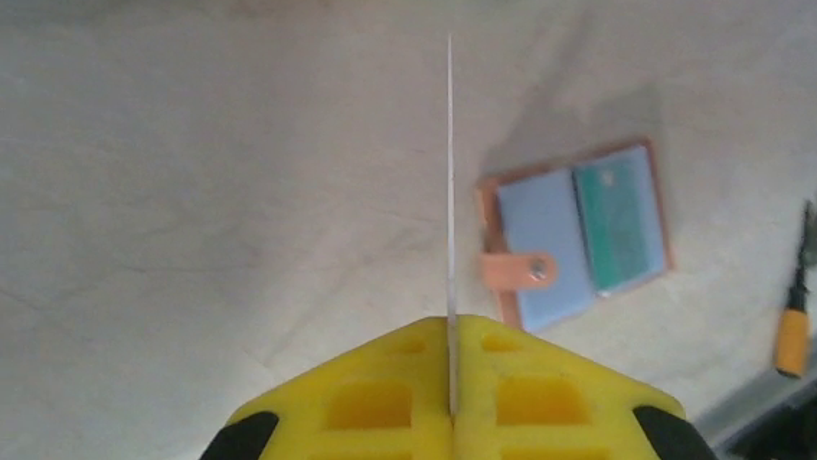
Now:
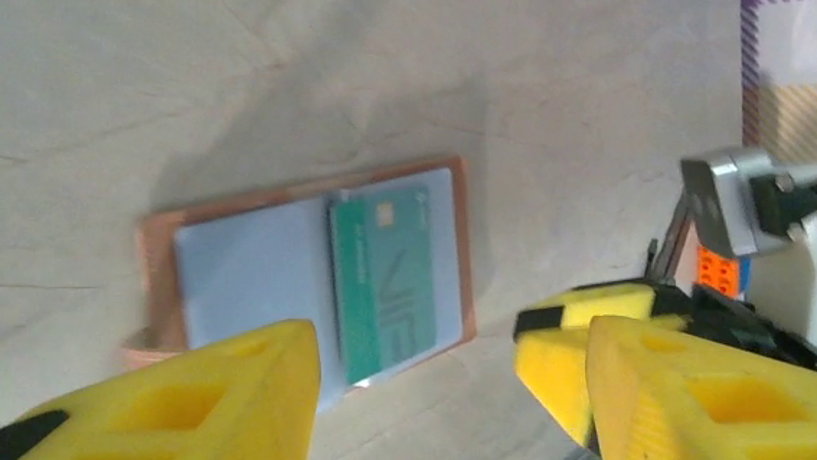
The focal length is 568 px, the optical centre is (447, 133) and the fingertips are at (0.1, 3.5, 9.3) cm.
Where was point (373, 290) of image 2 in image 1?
[607, 229]
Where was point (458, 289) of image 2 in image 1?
[660, 233]
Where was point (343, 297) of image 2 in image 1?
[589, 233]
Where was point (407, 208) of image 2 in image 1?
[620, 174]
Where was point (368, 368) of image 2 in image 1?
[607, 283]
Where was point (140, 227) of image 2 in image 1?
[477, 187]
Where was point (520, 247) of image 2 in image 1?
[699, 205]
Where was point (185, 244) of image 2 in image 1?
[501, 196]
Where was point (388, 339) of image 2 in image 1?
[618, 264]
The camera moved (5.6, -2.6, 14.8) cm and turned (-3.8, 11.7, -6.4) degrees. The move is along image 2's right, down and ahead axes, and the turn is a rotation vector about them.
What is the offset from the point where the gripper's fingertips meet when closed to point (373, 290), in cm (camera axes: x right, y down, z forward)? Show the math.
Same point in image 1: (607, 229)
Lens distortion: small
Corrected for the turn = (607, 229) rotated by (3.8, -11.7, 6.4) degrees = (477, 198)
Disparity in x = 477 - 373 = 104 px
Pixels from centre = 477 - 447 = 30 px
Depth = (focal length * move right - pixels from centre * move ahead) / disparity = (568 * 5.6 - 30 * 14.8) / 104 = (3180.8 - 444) / 104 = 2736.8 / 104 = 26.3 cm
Right of the camera = (x - centre x) * depth / focal length = (373 - 447) * 26.3 / 568 = -3.4 cm
Down from the camera = (y - centre y) * depth / focal length = (290 - 133) * 26.3 / 568 = 7.3 cm
From the fingertips = (right, down, depth) - fingertips = (-3.4, 7.3, 26.3) - (0.1, 3.5, 9.3) = (-3.5, 3.8, 17.0) cm
Would closing now pinch that exact spot? no
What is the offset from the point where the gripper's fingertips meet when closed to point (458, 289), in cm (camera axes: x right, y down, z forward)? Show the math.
Same point in image 1: (660, 233)
Lens distortion: small
Corrected for the turn = (660, 233) rotated by (3.8, -11.7, 6.4) degrees = (525, 206)
Disparity in y = 206 - 289 = -83 px
Pixels from centre = 206 - 133 = 73 px
Depth = (focal length * move down - pixels from centre * move ahead) / disparity = (568 * (-2.6) - 73 * 14.8) / (-83) = (-1476.8 - 1080.4) / (-83) = -2557.2 / (-83) = 30.8 cm
Right of the camera = (x - centre x) * depth / focal length = (458 - 447) * 30.8 / 568 = 0.6 cm
Down from the camera = (y - centre y) * depth / focal length = (289 - 133) * 30.8 / 568 = 8.5 cm
From the fingertips = (right, down, depth) - fingertips = (0.6, 8.5, 30.8) - (0.1, 3.5, 9.3) = (0.5, 5.0, 21.5) cm
Would closing now pinch that exact spot? no
